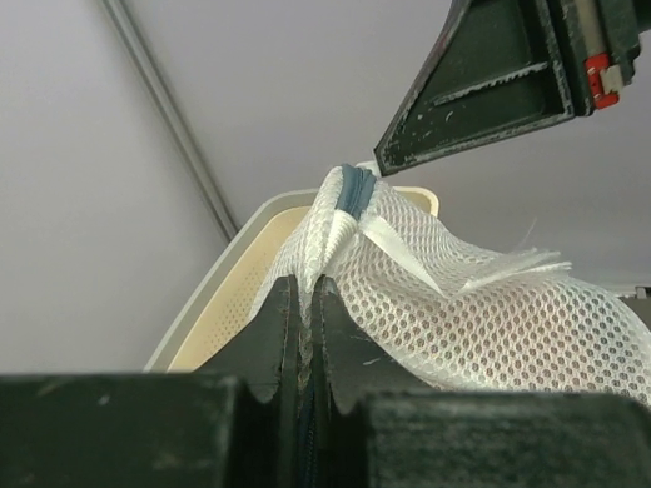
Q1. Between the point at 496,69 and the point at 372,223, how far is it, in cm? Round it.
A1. 10

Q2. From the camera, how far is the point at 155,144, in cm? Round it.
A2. 75

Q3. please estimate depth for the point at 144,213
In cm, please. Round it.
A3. 73

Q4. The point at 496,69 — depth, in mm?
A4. 207

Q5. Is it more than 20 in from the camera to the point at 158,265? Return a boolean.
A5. true

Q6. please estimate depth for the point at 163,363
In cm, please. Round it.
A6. 54

